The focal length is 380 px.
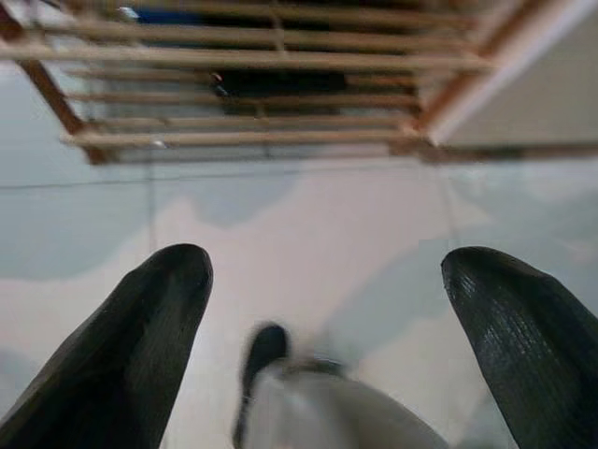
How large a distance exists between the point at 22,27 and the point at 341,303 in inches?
22.07

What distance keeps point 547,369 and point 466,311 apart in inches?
1.03

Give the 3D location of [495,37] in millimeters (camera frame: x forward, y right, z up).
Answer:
(494, 253, 242)

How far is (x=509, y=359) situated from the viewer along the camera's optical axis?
0.243 feet

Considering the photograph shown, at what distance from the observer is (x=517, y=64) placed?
18.98 inches

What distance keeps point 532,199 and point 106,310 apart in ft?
3.08

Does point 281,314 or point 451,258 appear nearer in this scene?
point 451,258

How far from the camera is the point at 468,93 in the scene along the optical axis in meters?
0.58

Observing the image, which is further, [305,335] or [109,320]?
[305,335]

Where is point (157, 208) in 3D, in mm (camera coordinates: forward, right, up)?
(628, -239, 26)

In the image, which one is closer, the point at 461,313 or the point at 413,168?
the point at 461,313

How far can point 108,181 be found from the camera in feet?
2.04

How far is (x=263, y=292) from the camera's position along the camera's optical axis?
2.077ft

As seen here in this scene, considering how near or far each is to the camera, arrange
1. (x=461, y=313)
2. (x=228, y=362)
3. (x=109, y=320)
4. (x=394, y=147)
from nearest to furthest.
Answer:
(x=109, y=320)
(x=461, y=313)
(x=228, y=362)
(x=394, y=147)

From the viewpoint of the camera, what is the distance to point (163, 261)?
0.277 feet

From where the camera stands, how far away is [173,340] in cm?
7.8

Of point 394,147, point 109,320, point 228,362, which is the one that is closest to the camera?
point 109,320

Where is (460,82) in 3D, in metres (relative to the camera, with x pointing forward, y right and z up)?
(0.582, 0.242, 0.216)

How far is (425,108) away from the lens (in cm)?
71.2

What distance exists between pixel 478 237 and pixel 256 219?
1.485 ft

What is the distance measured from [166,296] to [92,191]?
62.1cm

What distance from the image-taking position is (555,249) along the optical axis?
829 mm
